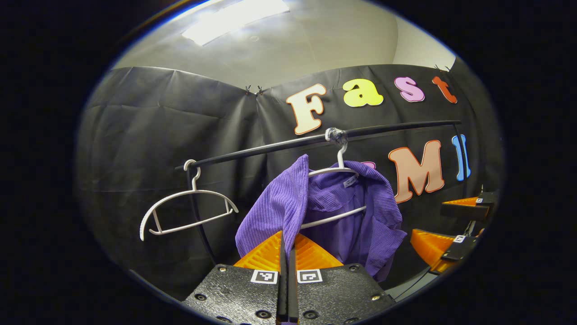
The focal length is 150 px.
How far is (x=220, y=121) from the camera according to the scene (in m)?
0.708

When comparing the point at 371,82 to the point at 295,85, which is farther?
the point at 295,85

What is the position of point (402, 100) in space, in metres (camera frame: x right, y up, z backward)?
(0.607, 0.383, -0.516)

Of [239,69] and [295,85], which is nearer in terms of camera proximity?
[295,85]

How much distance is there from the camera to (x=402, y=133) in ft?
1.689

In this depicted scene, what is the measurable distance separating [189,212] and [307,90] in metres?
0.971

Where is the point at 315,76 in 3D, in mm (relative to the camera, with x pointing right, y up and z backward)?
(176, 642, -773)

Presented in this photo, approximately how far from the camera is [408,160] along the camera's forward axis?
0.489 m

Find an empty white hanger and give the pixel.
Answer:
(187, 211)

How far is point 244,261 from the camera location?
85 mm

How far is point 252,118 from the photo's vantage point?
94.5 centimetres

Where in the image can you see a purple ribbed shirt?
(356, 216)

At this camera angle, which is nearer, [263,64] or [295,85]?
[295,85]

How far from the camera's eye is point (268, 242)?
11.8 centimetres

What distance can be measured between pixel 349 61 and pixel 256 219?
1.280m

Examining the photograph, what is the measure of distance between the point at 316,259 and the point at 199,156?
0.659 metres

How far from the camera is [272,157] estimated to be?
86.3cm

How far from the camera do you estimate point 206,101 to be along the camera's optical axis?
62.0cm

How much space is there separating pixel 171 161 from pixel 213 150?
237mm

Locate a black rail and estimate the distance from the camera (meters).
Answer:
[397, 127], 0.238 meters
